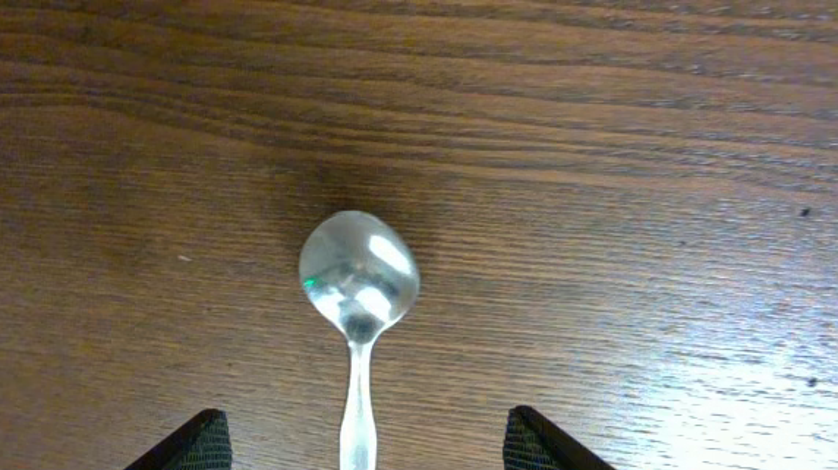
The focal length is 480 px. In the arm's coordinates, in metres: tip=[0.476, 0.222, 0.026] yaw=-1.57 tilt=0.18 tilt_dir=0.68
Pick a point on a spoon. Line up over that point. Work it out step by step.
Spoon: at (361, 278)
Going straight down, the gripper lands at: (381, 355)
Gap right in the image ≈ -0.004 m
Gap up in the image ≈ 0.025 m
Image right, in the arm's axes = (cos(yaw), sin(yaw)) = (cos(-1.57), sin(-1.57)) = (0.001, -1.000)
Image up, in the arm's axes = (-sin(yaw), cos(yaw)) = (1.000, 0.001)
Move = gap right × image right + gap up × image up = -0.004 × (0.001, -1.000) + 0.025 × (1.000, 0.001) = (0.025, 0.004) m
New position = tip + move = (0.476, 0.222) + (0.025, 0.004) = (0.501, 0.226) m
Distance to move = √(0.025² + 0.004²) = 0.025 m
Already lined up (within 0.02 m)? 0.025 ≥ 0.02, so no
